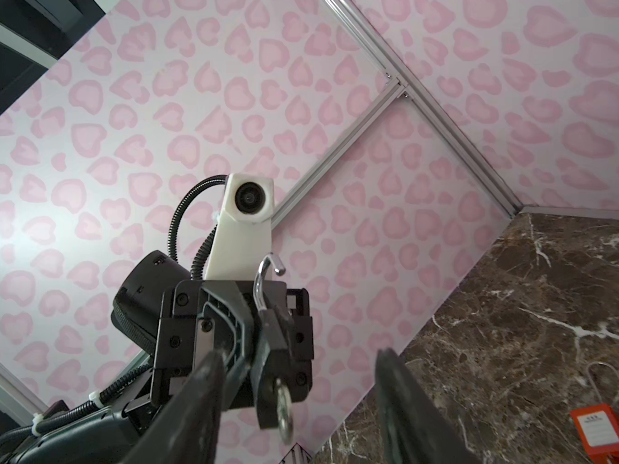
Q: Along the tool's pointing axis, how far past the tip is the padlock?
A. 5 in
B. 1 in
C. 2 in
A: A
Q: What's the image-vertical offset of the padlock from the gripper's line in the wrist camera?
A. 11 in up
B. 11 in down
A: B
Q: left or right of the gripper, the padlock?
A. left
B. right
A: B
